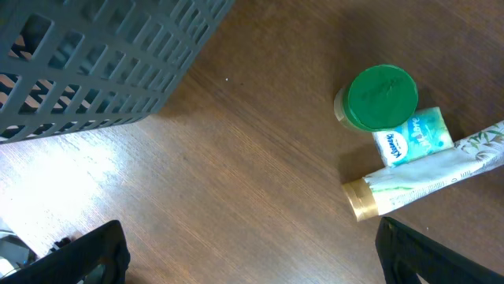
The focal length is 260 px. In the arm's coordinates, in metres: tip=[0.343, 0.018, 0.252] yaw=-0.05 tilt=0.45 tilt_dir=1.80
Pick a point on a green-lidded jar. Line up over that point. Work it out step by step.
Green-lidded jar: pixel (375, 102)
Where the gripper would land: (278, 163)
Gap right in the image: about 0.099 m
Gap up in the image: about 0.070 m
Image right, in the arm's axes = (cos(yaw), sin(yaw)) = (cos(-0.05), sin(-0.05)) = (0.999, -0.050)
Image up, in the arm's axes = (-sin(yaw), cos(yaw)) = (0.050, 0.999)
Move = gap right * image right + gap up * image up = 0.099 * (0.999, -0.050) + 0.070 * (0.050, 0.999) = (0.102, 0.065) m
New position = tip + move = (0.343, 0.018) + (0.102, 0.065) = (0.445, 0.083) m
Length of the move = sqrt(0.102^2 + 0.065^2) = 0.121 m
Lined up to begin with (within 0.02 m)? 0.121 >= 0.02, so no
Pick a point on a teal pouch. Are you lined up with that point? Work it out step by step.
Teal pouch: pixel (419, 138)
Where the gripper would land: (278, 163)
Gap right in the image: about 0.165 m
Gap up in the image: about 0.035 m
Image right, in the arm's axes = (cos(yaw), sin(yaw)) = (cos(-0.05), sin(-0.05)) = (0.999, -0.050)
Image up, in the arm's axes = (-sin(yaw), cos(yaw)) = (0.050, 0.999)
Move = gap right * image right + gap up * image up = 0.165 * (0.999, -0.050) + 0.035 * (0.050, 0.999) = (0.167, 0.027) m
New position = tip + move = (0.343, 0.018) + (0.167, 0.027) = (0.510, 0.045) m
Length of the move = sqrt(0.167^2 + 0.027^2) = 0.169 m
Lined up (within 0.02 m)? 0.169 >= 0.02, so no
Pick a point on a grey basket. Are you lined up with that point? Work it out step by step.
Grey basket: pixel (98, 54)
Where the gripper would land: (278, 163)
Gap right in the image: about -0.126 m
Gap up in the image: about 0.096 m
Image right, in the arm's axes = (cos(yaw), sin(yaw)) = (cos(-0.05), sin(-0.05)) = (0.999, -0.050)
Image up, in the arm's axes = (-sin(yaw), cos(yaw)) = (0.050, 0.999)
Move = gap right * image right + gap up * image up = -0.126 * (0.999, -0.050) + 0.096 * (0.050, 0.999) = (-0.121, 0.102) m
New position = tip + move = (0.343, 0.018) + (-0.121, 0.102) = (0.222, 0.120) m
Length of the move = sqrt((-0.121)^2 + 0.102^2) = 0.158 m
Lined up (within 0.02 m)? 0.158 >= 0.02, so no
